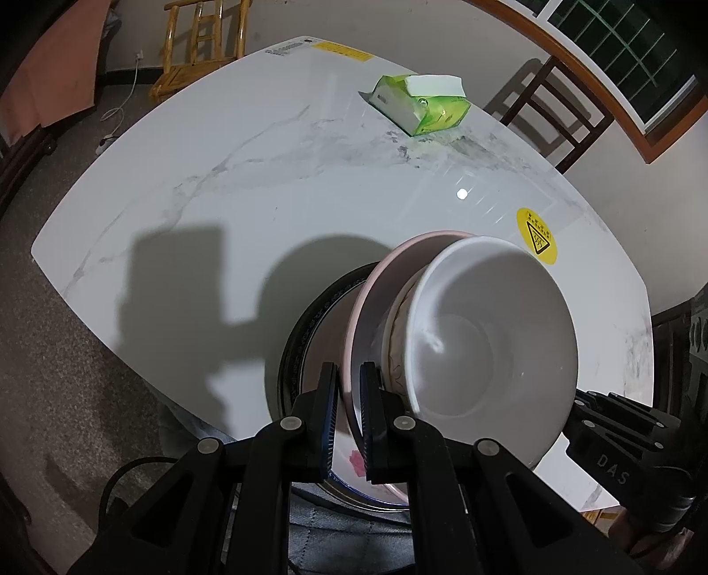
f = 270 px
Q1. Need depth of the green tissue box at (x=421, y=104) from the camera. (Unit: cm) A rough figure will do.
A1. Estimated at 28 centimetres.

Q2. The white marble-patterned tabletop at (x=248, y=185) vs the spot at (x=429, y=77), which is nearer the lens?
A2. It looks like the white marble-patterned tabletop at (x=248, y=185) is nearer.

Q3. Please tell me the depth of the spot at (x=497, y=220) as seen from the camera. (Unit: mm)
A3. 314 millimetres, roughly.

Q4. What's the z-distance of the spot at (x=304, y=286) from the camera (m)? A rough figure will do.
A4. It's about 0.22 metres away.

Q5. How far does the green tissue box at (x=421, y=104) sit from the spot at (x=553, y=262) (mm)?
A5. Somewhere around 298 millimetres.

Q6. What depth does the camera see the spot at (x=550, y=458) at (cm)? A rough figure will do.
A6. Maybe 23 centimetres.

